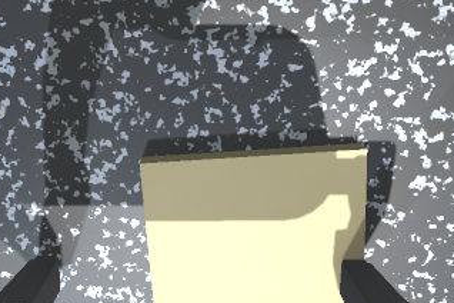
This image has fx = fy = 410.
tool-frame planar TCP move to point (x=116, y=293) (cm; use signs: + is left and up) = [+3.0, -1.2]
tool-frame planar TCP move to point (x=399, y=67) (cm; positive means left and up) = [-6.4, +7.1]
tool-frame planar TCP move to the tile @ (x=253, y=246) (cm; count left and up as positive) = [-1.8, +1.1]
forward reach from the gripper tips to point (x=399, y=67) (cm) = 0.5
